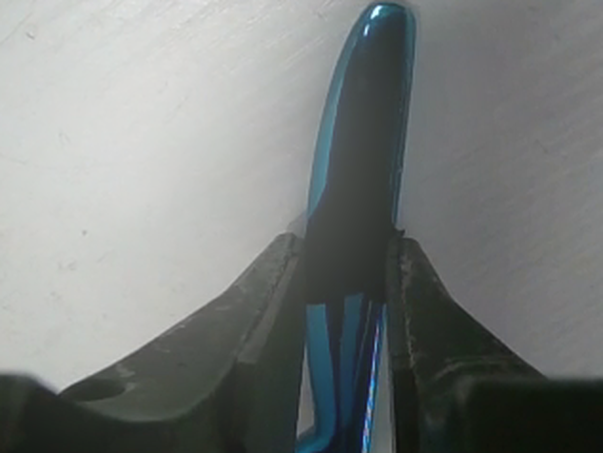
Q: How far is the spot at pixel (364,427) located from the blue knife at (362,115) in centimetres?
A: 9.7
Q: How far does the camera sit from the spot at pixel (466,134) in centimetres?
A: 13.7
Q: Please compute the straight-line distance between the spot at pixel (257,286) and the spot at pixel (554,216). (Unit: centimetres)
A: 6.3
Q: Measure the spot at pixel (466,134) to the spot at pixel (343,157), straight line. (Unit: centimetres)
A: 2.4
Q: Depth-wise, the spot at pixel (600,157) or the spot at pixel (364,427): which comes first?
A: spot at pixel (364,427)
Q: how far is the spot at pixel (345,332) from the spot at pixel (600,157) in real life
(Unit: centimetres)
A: 6.0
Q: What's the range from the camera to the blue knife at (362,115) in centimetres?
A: 13.4
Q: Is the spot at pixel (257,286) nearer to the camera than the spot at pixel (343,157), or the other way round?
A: spot at pixel (257,286)
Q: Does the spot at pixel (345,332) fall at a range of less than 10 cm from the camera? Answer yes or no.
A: No.
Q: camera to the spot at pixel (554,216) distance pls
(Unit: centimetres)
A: 14.3
